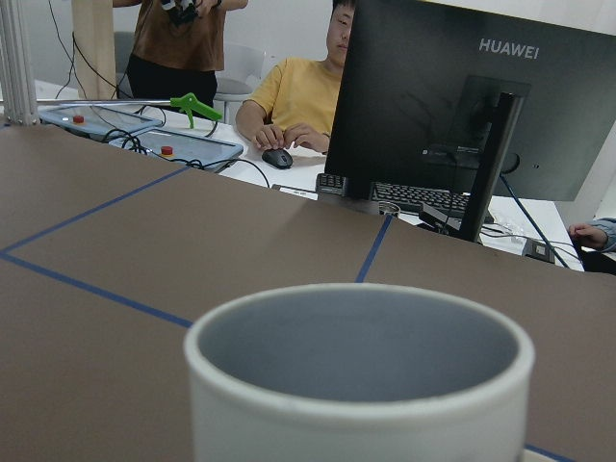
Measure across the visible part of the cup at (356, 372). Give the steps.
True size ≈ 8.1 cm
Edges: (190, 372), (530, 372)
Size in pixels = 530 − 190 = 340 px
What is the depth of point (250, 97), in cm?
162.0
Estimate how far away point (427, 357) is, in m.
0.14
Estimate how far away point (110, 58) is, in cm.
160.5
